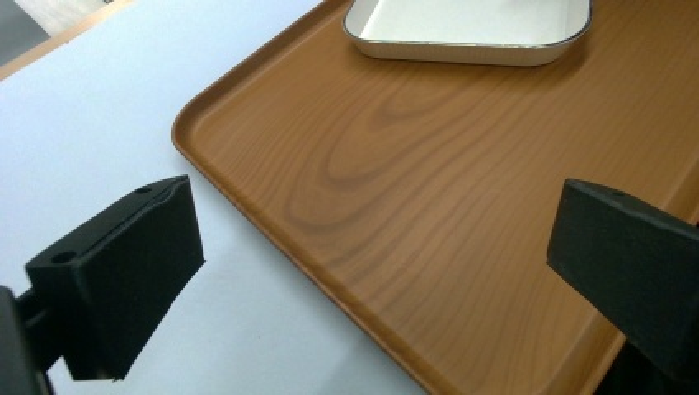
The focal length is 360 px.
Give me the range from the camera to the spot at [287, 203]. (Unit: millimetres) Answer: Roughly 197 millimetres
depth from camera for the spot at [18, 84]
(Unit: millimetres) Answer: Roughly 335 millimetres
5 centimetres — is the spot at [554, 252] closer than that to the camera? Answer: Nope
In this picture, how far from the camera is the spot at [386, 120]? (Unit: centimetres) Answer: Roughly 21.5 centimetres
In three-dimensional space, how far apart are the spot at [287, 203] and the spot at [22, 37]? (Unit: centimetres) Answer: Roughly 232.5 centimetres
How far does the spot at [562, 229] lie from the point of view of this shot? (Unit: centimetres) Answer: Roughly 9.1 centimetres
